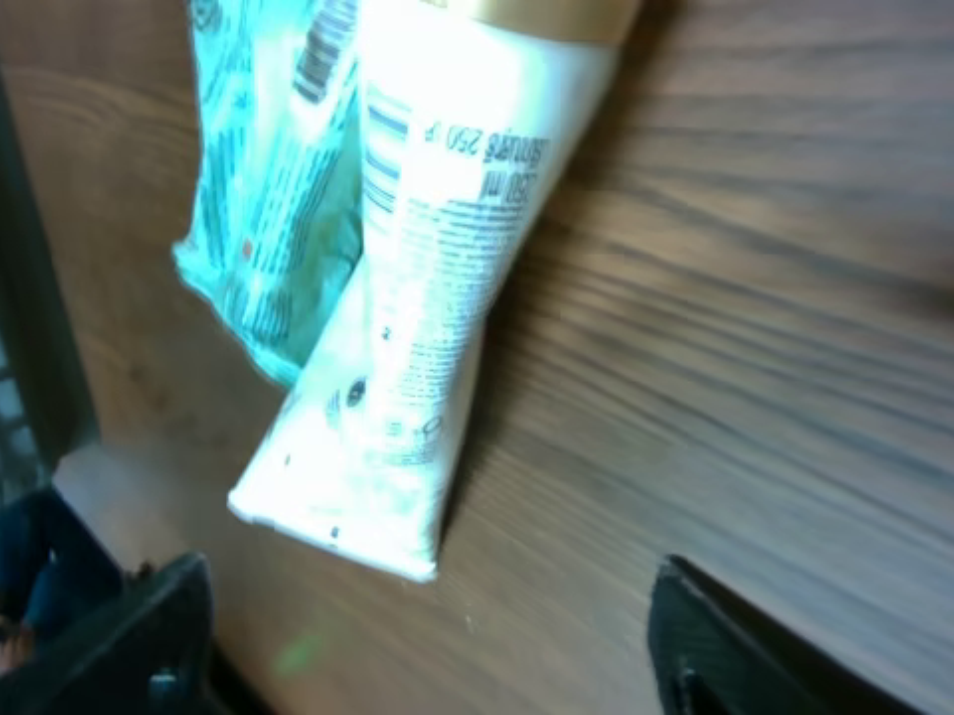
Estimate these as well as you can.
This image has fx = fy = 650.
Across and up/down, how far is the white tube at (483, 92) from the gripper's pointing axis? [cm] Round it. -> right 1 centimetre, up 7 centimetres
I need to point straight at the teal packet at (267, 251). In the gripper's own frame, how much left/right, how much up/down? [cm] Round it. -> left 5 centimetres, up 2 centimetres
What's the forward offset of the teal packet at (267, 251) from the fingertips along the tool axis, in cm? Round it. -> around 10 centimetres
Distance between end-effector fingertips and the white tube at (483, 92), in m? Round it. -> around 0.08 metres
